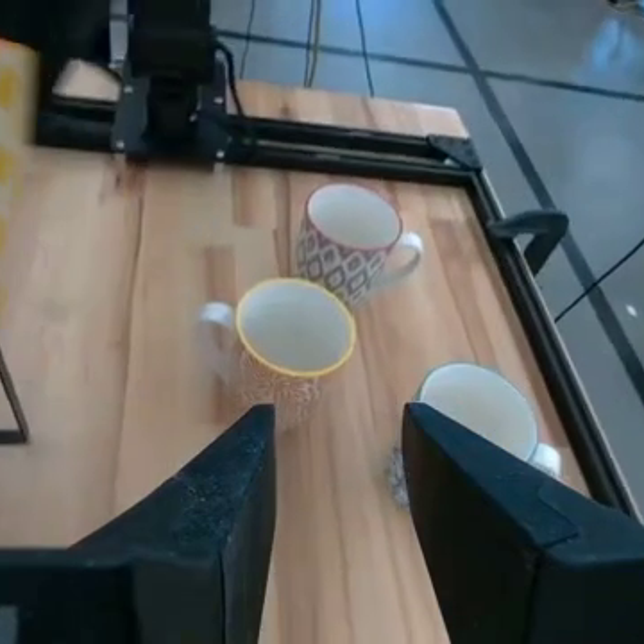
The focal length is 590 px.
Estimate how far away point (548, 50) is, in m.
3.34
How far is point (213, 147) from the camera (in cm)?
65.3
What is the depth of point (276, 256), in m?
0.60
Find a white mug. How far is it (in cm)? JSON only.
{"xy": [483, 412], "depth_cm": 40.8}
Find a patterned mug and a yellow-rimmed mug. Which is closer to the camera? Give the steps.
Patterned mug: pixel (353, 226), depth ≈ 51.2 cm
Yellow-rimmed mug: pixel (296, 331), depth ≈ 43.4 cm
Comparison: 43.4 < 51.2
Closer: yellow-rimmed mug
